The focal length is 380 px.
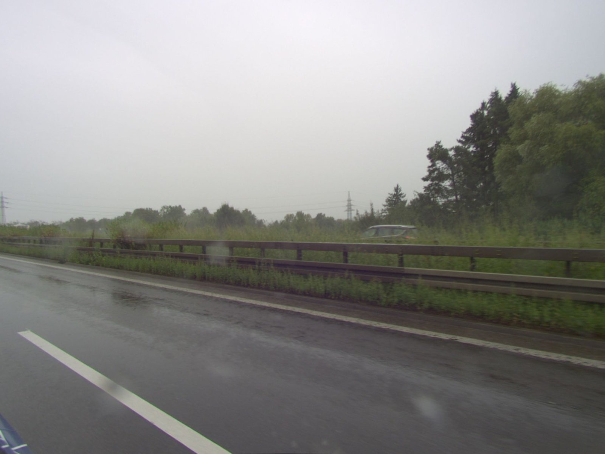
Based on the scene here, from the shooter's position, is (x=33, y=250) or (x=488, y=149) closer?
(x=33, y=250)

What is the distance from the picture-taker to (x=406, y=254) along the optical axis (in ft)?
26.0

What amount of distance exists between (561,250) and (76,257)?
18.4 m

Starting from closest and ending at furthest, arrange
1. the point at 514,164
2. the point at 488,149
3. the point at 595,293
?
the point at 595,293 → the point at 514,164 → the point at 488,149

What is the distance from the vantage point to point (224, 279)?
34.2ft

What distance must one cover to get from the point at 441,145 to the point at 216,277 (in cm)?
4193

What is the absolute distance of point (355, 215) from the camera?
117 ft

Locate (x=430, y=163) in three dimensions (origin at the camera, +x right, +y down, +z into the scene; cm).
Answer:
(1565, -758, 4678)

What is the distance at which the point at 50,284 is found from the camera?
70.3ft

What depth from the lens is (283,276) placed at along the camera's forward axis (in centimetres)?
910

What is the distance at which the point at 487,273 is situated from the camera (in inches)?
244

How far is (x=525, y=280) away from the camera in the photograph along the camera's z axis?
5.91 metres

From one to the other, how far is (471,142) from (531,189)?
2001 cm

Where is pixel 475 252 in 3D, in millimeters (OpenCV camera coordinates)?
(2947, 416, 6552)

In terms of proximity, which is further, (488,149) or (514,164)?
(488,149)

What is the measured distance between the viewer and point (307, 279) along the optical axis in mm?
8627

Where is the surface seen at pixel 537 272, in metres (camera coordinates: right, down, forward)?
(3.80, 0.71, 6.29)

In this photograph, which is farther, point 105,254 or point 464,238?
point 105,254

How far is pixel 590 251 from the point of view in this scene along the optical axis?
18.1 feet

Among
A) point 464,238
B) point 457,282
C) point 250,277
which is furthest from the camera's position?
point 250,277

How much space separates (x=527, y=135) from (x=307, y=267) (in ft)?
105

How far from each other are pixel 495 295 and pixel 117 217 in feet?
45.1

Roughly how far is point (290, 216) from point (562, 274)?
34958 millimetres
